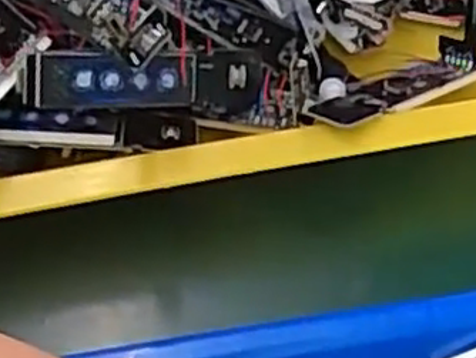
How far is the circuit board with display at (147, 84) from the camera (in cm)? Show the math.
Endpoints: (24, 72), (304, 93)
Physical size ≈ 8.9 cm
Size in pixels = √((304 − 24)² + (93 − 72)²) = 281 px
Focal length ≈ 910 px
Distance from the camera = focal length × physical size / size in pixels = 910 × 8.9 / 281 = 28.8 cm
